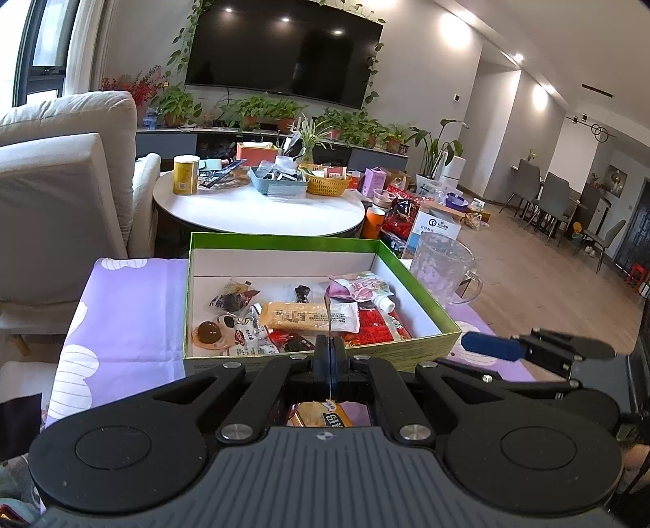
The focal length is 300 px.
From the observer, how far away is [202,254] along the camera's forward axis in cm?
37.7

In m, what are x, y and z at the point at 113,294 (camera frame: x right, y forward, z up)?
(-0.269, 0.321, -0.028)

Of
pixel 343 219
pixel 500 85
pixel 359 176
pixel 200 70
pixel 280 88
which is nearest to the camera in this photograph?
pixel 343 219

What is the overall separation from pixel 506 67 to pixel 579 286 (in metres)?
3.099

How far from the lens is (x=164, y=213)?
2.550ft

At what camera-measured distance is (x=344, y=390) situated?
97 mm

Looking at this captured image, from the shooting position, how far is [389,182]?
2.699 meters

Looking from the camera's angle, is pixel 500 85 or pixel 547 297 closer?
pixel 547 297

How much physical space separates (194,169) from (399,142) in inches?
95.99

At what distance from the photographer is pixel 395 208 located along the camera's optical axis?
112.4 cm

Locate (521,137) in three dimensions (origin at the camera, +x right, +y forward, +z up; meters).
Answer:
(2.992, 3.561, 2.046)

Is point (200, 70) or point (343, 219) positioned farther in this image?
point (200, 70)

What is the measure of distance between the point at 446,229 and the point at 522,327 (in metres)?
1.113

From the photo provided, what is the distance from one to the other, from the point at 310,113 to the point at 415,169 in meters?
1.352

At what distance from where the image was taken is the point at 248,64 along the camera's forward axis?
6.430 ft

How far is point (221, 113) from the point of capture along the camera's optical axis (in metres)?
2.107

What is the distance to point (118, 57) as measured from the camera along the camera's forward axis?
1.469 meters

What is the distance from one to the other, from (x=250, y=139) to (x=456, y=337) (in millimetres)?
2314

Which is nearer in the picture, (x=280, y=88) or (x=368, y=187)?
(x=280, y=88)

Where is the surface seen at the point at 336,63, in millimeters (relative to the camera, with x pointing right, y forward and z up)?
(105, 2200, 1816)

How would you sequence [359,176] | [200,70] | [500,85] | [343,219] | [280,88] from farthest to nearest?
[500,85], [359,176], [280,88], [200,70], [343,219]

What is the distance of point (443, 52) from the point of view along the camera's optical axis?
8.085 ft

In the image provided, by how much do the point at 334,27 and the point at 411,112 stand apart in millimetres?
1205
